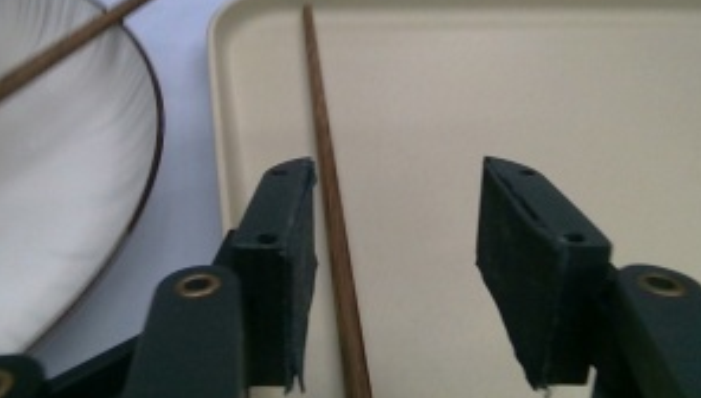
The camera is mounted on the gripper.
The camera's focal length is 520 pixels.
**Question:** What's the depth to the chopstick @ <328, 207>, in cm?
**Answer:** Approximately 17.2 centimeters.

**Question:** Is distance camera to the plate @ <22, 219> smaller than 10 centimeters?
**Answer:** No.

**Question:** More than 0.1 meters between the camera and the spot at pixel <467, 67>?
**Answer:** Yes.

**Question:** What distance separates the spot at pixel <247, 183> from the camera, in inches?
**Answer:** Its depth is about 6.8 inches.

